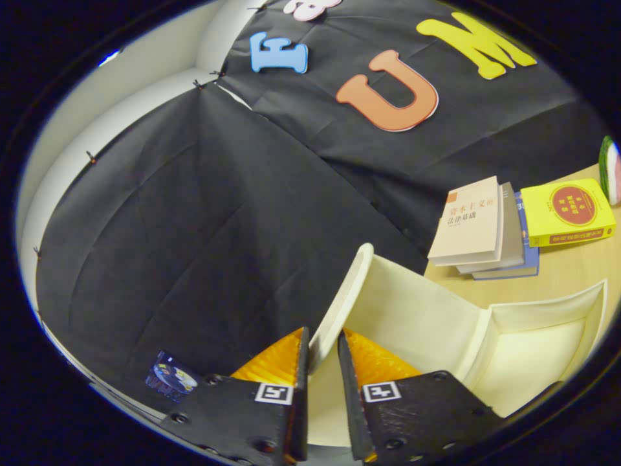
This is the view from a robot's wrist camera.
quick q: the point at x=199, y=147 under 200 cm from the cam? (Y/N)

Y.

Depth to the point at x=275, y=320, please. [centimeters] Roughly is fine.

81 cm.

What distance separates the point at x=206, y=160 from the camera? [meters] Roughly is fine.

0.86 m.

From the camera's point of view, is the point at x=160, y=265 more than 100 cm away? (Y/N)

N.

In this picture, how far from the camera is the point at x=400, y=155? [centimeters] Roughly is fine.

69 cm.

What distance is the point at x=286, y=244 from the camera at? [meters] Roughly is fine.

0.86 m.

